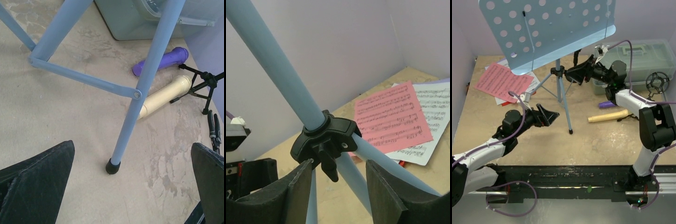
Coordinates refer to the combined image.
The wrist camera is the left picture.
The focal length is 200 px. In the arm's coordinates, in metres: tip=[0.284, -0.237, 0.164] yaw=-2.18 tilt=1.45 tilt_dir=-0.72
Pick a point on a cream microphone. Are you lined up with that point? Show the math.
Cream microphone: pixel (165, 97)
Where the gripper would land if lowered vertically: (51, 182)
Error right in the picture ≈ 0.186 m
Error up in the picture ≈ 0.205 m
Picture right, in the arm's axes = (cos(yaw), sin(yaw)) = (cos(-2.18), sin(-2.18)) = (-0.572, -0.820)
Picture up, in the arm's axes = (-sin(yaw), cos(yaw)) = (0.820, -0.572)
Move = error right × picture right + error up × picture up = 0.186 × (-0.572, -0.820) + 0.205 × (0.820, -0.572) = (0.062, -0.270) m
Target = tip + move = (0.284, -0.237) + (0.062, -0.270) = (0.346, -0.507) m
Length of the move = √(0.062² + (-0.270)²) = 0.277 m
Lined up (within 0.02 m)? 0.277 ≥ 0.02, so no
